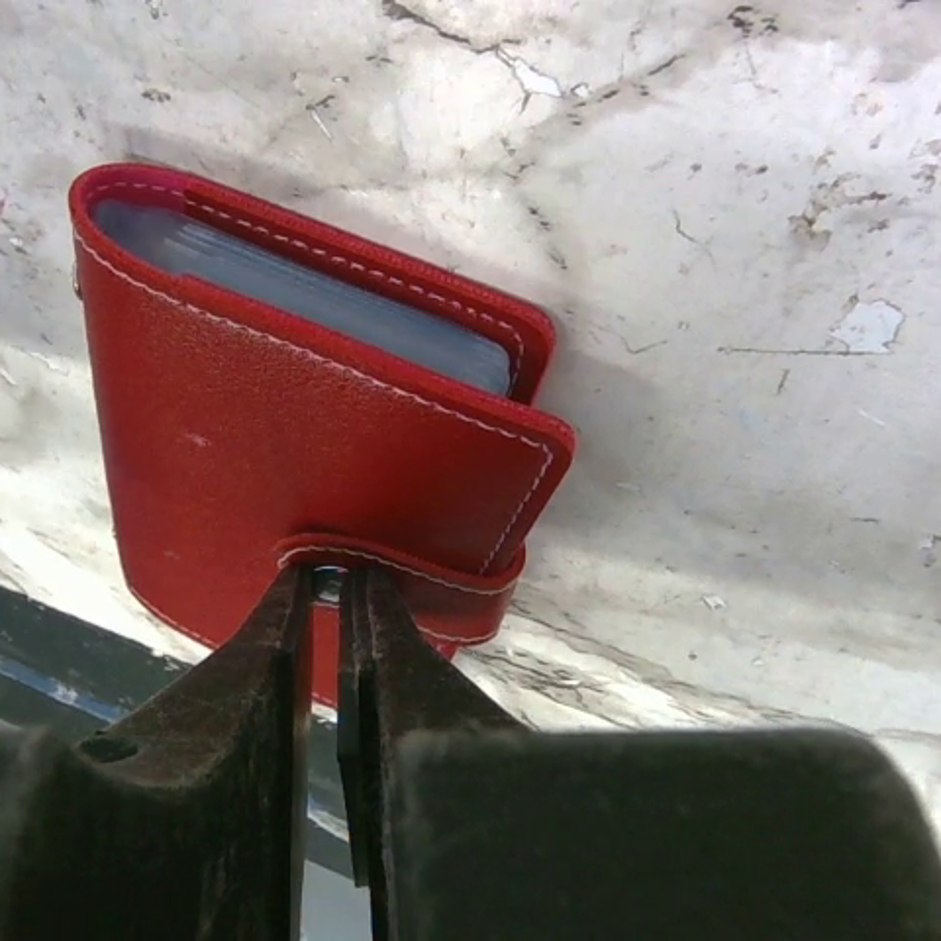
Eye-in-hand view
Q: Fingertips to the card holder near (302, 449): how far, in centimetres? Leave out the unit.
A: 3.0
